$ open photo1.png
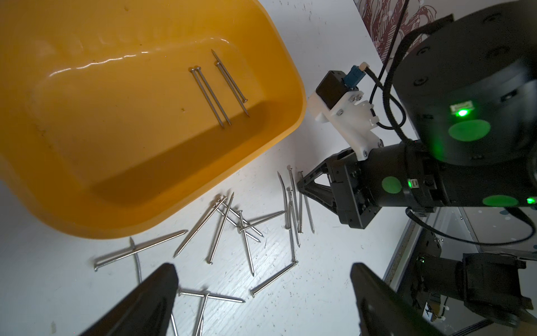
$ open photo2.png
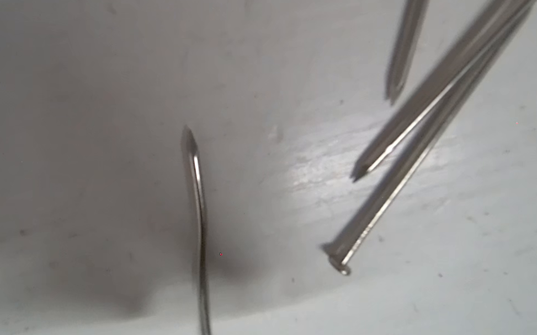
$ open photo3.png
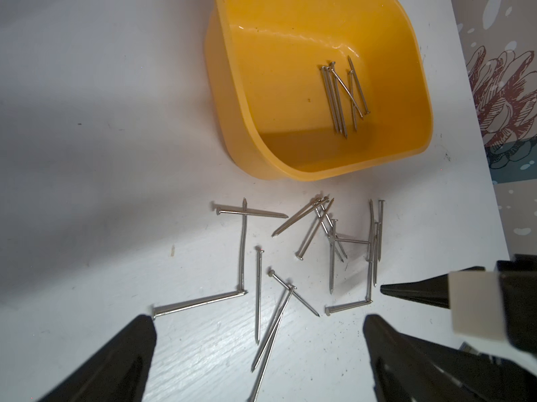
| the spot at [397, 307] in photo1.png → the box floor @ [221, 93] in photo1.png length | 24 cm |
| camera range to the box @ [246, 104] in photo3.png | 14 cm |
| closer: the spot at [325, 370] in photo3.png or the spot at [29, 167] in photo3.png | the spot at [29, 167] in photo3.png |
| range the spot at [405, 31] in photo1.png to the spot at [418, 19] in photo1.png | 3 cm |
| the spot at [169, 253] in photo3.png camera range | 17 cm |
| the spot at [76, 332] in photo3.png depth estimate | 14 cm |
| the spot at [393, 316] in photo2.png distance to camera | 12 cm |
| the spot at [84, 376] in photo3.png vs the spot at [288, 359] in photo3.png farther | the spot at [288, 359] in photo3.png |
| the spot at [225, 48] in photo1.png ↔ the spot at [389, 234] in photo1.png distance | 42 cm |
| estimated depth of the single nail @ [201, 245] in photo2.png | 10 cm |
